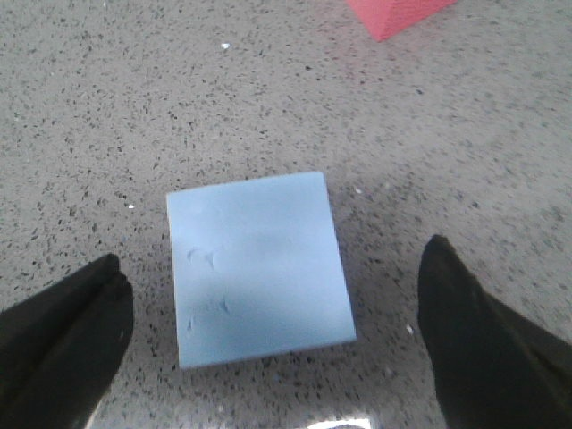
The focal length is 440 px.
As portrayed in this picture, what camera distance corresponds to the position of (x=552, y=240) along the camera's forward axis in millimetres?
222

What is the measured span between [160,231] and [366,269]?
0.336ft

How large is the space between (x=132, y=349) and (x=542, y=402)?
0.570ft

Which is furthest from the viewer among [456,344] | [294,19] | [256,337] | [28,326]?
[294,19]

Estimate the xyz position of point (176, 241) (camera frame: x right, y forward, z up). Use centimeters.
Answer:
(-3.9, 15.4, -1.7)

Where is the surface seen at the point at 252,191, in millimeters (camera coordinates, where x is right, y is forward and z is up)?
(-13, 161, 1)

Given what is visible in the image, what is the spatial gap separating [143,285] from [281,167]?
0.289 feet

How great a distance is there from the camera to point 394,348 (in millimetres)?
203

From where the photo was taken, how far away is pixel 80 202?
0.22m

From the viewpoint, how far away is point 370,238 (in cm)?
21.8

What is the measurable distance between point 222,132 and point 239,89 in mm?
27

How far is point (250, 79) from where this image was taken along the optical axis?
0.24 m

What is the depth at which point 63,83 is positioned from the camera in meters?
0.24

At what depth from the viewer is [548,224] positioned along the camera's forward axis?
22.5 cm

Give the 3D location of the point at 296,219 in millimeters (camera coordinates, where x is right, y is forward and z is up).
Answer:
(3, 159, -9)

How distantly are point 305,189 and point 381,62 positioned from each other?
0.12 meters

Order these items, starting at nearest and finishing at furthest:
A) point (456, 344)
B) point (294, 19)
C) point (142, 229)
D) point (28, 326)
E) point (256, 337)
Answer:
point (28, 326)
point (456, 344)
point (256, 337)
point (142, 229)
point (294, 19)

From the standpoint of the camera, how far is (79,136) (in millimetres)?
228

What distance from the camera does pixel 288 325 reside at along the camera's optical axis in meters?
0.15

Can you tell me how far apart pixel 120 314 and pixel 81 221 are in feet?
0.45

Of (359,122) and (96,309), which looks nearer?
(96,309)

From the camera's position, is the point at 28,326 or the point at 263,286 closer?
the point at 28,326

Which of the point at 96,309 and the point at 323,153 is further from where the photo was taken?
the point at 323,153
